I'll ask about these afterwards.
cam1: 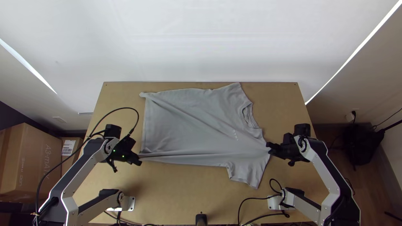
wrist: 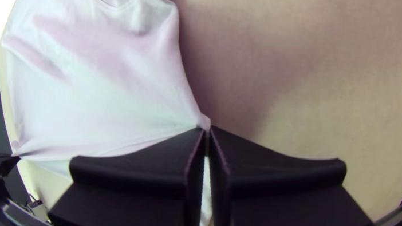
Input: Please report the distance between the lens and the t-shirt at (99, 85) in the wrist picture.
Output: 0.155 m from the camera.
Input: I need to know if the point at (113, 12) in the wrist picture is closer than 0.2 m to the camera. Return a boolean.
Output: true
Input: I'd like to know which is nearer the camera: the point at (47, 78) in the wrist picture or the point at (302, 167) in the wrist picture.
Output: That's the point at (302, 167) in the wrist picture.
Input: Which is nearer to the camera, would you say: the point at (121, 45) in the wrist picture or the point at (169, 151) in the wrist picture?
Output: Should be the point at (169, 151) in the wrist picture.
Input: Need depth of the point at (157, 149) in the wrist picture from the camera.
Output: It's about 0.068 m away.
